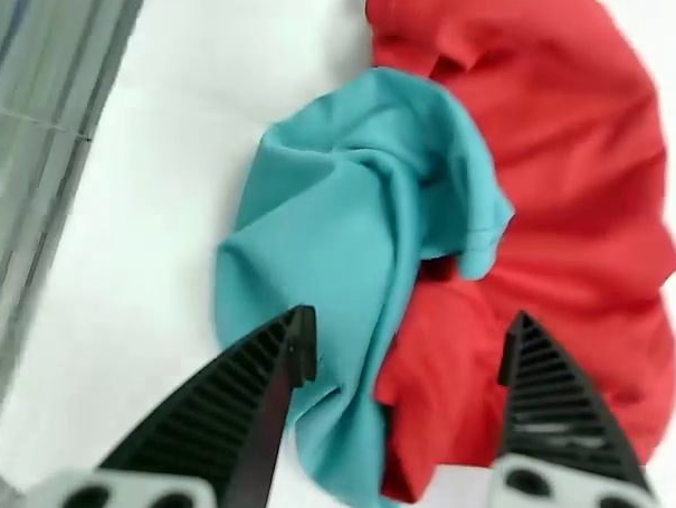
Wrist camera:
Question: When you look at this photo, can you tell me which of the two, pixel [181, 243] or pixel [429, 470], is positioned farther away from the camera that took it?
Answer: pixel [181, 243]

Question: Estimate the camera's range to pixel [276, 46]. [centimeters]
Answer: about 30.4 centimetres

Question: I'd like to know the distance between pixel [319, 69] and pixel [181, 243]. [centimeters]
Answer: about 13.6 centimetres

